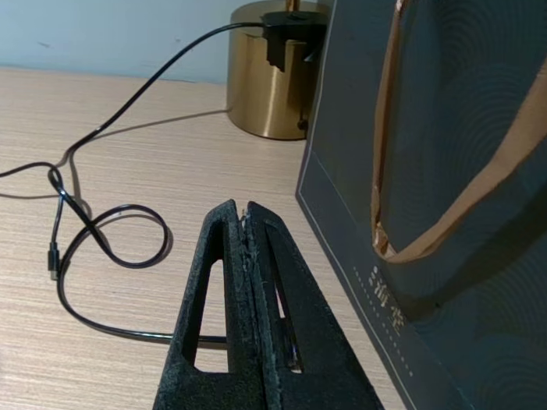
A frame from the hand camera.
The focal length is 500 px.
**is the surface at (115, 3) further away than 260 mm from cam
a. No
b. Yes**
b

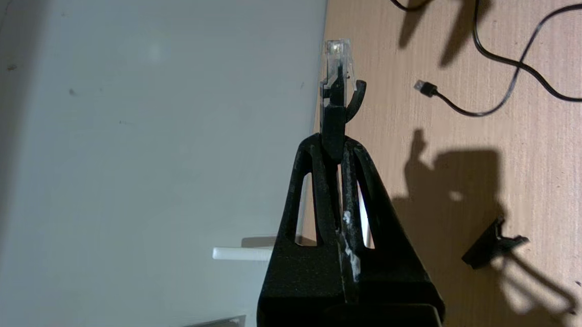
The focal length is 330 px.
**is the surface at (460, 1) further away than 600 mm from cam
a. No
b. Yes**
a

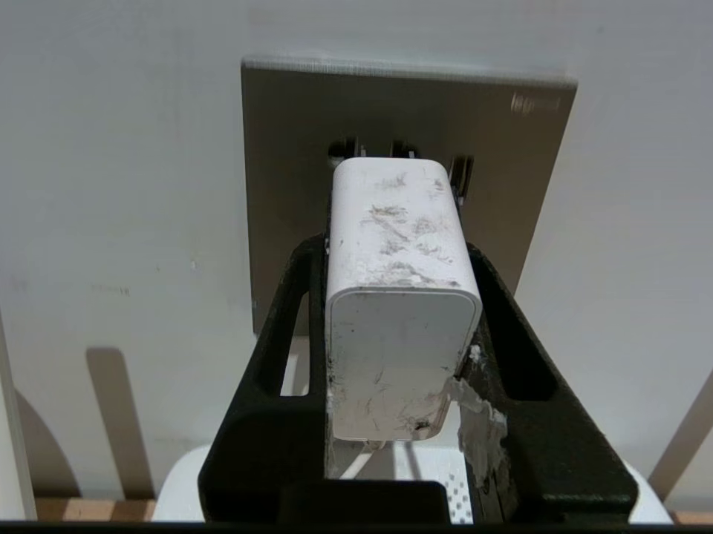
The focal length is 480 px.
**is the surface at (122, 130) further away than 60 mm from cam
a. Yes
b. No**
a

